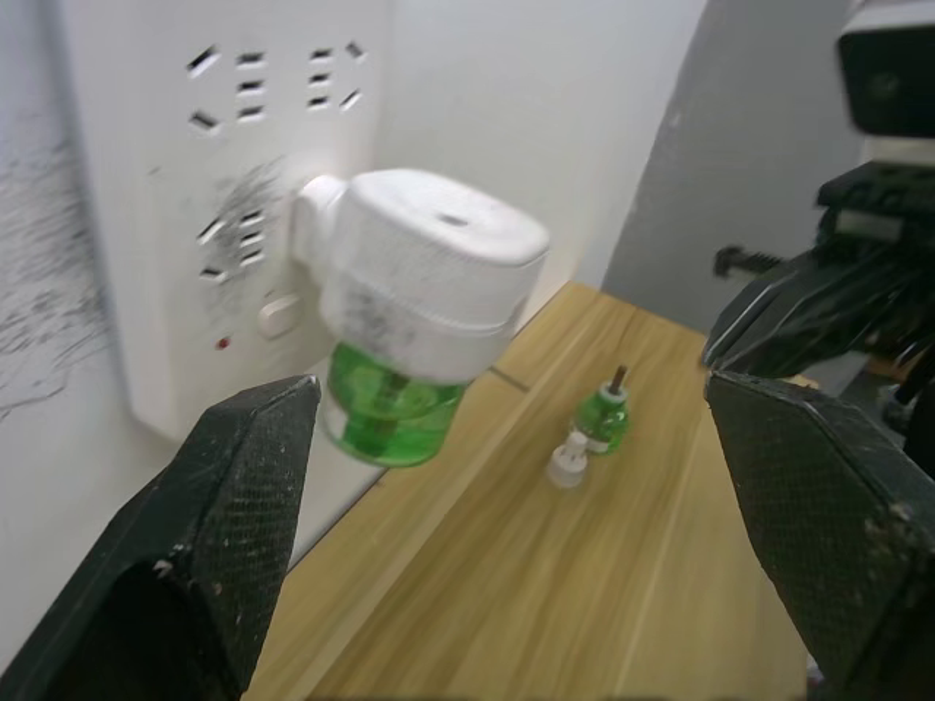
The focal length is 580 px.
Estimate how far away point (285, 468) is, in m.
0.084
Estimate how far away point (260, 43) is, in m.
0.125
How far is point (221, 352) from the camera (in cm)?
16.1
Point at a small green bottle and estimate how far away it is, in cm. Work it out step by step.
Pixel: (602, 416)
Edges: (593, 393), (625, 429)
Size in the image = sqrt((625 - 593)^2 + (429 - 393)^2) = 48 px
Real size ≈ 3.8 cm
Depth = focal length * real size / size in the image = 580 * 3.8 / 48 = 45.9 cm
